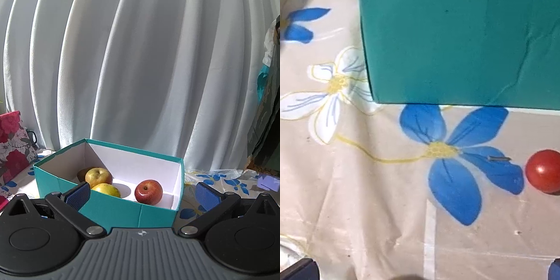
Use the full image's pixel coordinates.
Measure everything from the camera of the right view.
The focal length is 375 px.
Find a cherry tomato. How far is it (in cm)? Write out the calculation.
Location: (547, 171)
Opposite edges: (537, 190), (558, 151)
Size in pixels = √((558 − 537)² + (190 − 151)²) = 44 px
Real size ≈ 2.6 cm
Distance = focal length × real size ÷ size in pixels = 375 × 2.6 ÷ 44 = 22.2 cm
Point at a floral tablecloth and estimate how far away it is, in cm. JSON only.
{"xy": [356, 201], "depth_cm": 21.5}
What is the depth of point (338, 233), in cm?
20.4
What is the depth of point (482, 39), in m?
0.22
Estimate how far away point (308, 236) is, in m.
0.20
